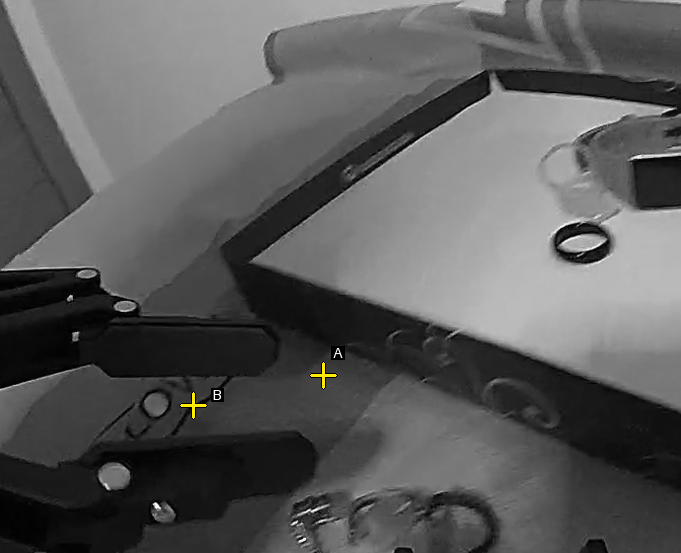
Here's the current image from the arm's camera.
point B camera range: 0.227 m.
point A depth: 0.213 m.
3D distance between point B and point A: 0.054 m.
